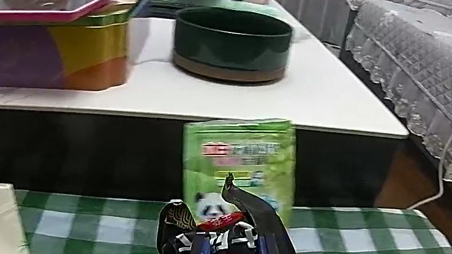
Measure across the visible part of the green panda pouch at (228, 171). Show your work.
Physical span ≈ 9.8 cm
Edge pixels: (184, 170), (294, 173)
Span in the image = sqrt((294 - 184)^2 + (173 - 170)^2) = 110 px
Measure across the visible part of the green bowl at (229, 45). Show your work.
Physical span ≈ 13.0 cm
Edge pixels: (174, 38), (288, 53)
Span in the image = sqrt((288 - 174)^2 + (53 - 38)^2) = 115 px
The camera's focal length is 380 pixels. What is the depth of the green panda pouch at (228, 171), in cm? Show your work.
Distance = focal length * physical span / span in the image = 380 * 9.8 / 110 = 33.9 cm
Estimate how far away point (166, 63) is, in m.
0.433
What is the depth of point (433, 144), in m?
1.026
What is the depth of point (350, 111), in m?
0.394
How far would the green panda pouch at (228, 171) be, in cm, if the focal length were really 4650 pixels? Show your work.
Distance = focal length * physical span / span in the image = 4650 * 9.8 / 110 = 414.3 cm
